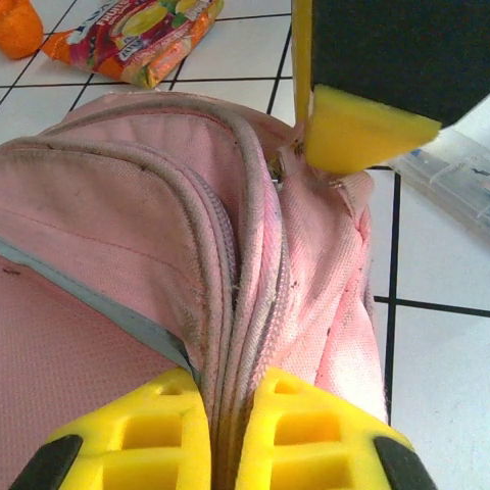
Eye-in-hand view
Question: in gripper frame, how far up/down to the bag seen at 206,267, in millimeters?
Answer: Up by 27 mm

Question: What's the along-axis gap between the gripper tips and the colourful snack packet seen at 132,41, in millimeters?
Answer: Roughly 363 mm

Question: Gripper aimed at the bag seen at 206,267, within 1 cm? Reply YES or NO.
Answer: NO

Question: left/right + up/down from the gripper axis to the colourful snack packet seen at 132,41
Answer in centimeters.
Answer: Left by 7.5 cm, up by 7.8 cm

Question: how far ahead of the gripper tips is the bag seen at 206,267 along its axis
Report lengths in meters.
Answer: Roughly 0.011 m

